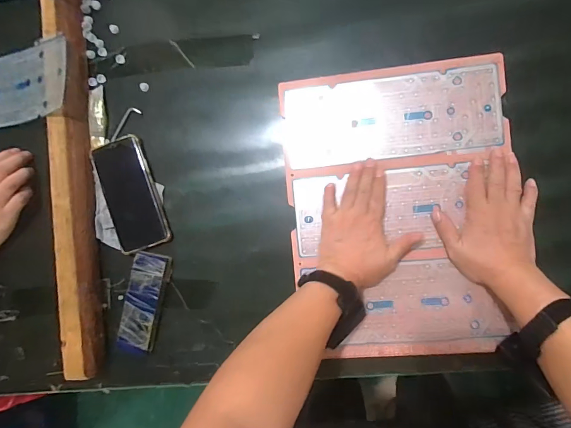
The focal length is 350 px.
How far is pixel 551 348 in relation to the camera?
12.69 inches

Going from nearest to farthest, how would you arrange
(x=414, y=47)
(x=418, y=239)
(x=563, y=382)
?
(x=563, y=382), (x=418, y=239), (x=414, y=47)

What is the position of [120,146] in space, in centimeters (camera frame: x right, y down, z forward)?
(-23.3, -9.6, 52.0)

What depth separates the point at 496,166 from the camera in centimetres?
42.9

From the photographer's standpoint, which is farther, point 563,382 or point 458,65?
point 458,65

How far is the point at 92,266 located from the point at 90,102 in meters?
0.237

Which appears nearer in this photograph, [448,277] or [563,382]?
[563,382]

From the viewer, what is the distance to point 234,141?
0.512 m

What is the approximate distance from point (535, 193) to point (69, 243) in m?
0.621

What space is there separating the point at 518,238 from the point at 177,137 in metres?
0.470

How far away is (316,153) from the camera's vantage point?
482mm

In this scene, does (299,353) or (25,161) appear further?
(25,161)

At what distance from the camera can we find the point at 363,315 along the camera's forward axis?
17.69 inches

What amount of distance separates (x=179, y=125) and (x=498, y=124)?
1.430 ft

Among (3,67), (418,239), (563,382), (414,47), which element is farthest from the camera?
(3,67)

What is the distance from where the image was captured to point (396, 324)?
462 mm

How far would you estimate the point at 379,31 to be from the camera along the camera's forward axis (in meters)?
0.509

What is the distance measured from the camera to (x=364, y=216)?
44.7 cm

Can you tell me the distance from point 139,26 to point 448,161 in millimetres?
479

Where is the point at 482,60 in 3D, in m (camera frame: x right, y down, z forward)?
(0.254, -0.199, 0.440)

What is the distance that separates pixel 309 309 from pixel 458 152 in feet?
0.915

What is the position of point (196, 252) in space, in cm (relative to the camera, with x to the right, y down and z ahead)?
(-12.6, 5.5, 51.5)

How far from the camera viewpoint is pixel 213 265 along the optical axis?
50.7 cm
